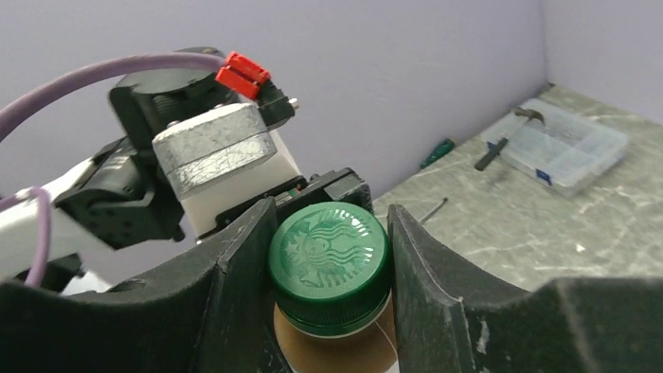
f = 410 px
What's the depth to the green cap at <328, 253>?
Roughly 12.3 cm.
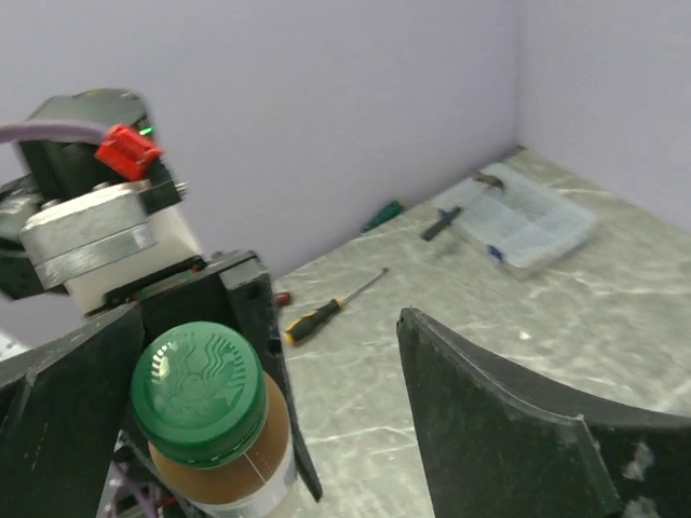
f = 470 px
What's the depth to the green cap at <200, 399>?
Roughly 13.5 cm.
